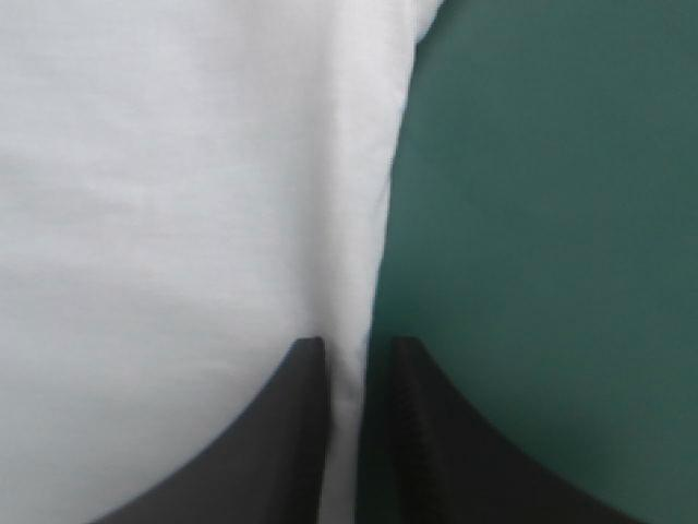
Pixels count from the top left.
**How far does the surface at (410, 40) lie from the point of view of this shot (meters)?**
Somewhere near 0.134 meters.

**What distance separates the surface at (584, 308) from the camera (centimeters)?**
I'd estimate 12.9 centimeters.

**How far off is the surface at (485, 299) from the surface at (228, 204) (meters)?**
Just about 0.067 meters.

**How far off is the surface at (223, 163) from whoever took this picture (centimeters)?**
Close to 13.6 centimeters.

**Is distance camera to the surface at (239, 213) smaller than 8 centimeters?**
No

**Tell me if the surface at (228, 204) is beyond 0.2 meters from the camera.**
No

